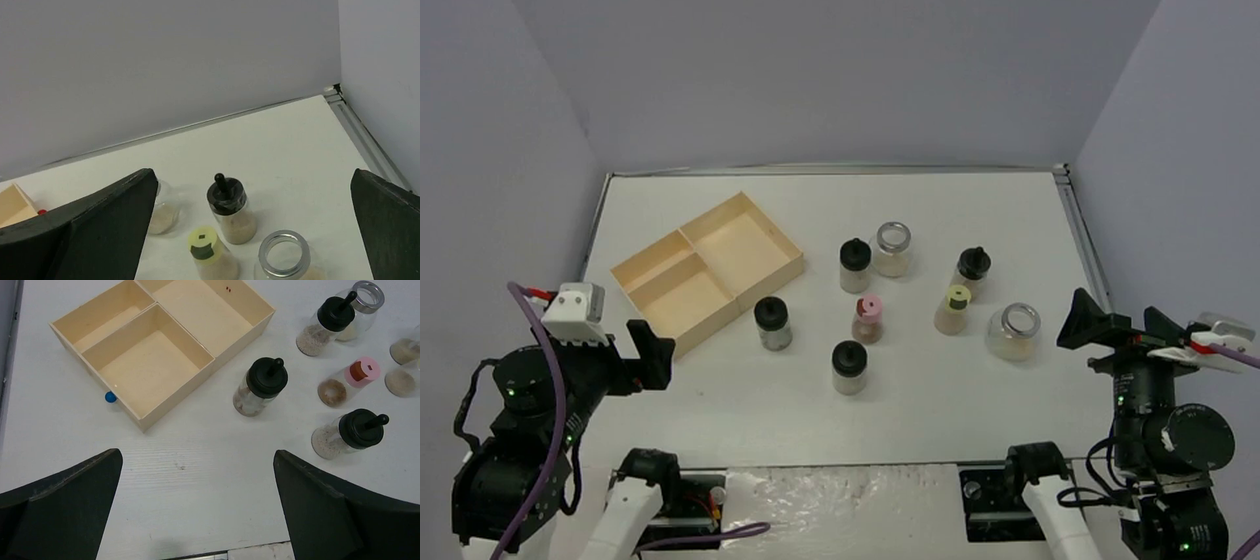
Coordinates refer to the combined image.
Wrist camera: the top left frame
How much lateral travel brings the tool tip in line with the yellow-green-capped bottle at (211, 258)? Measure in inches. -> left by 2.3
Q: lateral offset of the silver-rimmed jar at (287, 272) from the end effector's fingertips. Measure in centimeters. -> right by 4.6
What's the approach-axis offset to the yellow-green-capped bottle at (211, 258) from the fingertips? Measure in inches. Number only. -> 3.4
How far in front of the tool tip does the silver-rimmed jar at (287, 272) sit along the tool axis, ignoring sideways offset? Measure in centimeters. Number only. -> 5.5
